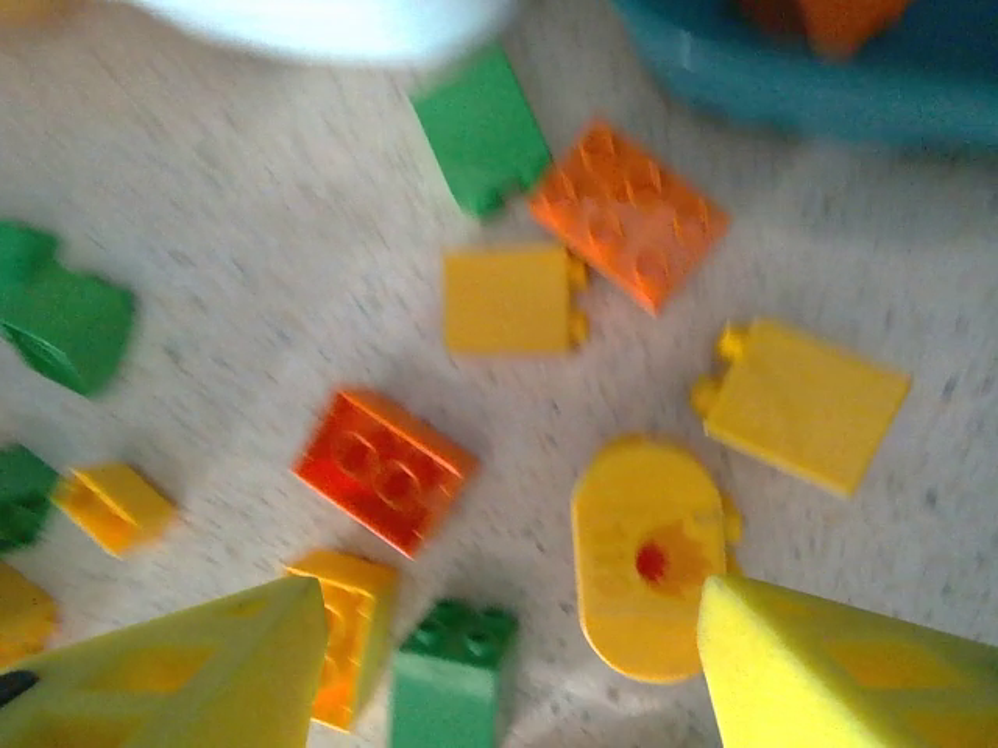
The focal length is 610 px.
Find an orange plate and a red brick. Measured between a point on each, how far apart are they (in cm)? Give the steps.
Orange plate: at (627, 215), depth ≈ 16.7 cm
Red brick: at (384, 469), depth ≈ 18.5 cm
Gap in the image plane ≈ 10.1 cm
Depth gap = 18.5 − 16.7 = 1.8 cm
Total distance = √(gap in the image plane² + depth gap²) = √(10.1² + 1.8²) = 10.3 cm
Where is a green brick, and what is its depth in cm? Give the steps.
Position in the image: (448, 678)
Opposite edges: (393, 668), (501, 686)
Span in the image = √((501 − 393)² + (686 − 668)²) = 109 px
Real span ≈ 3.2 cm
Depth = focal length × real span / span in the image = 610 × 3.2 / 109 = 17.9 cm
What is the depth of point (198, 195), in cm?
22.0
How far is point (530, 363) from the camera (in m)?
0.195
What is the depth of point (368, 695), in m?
0.200
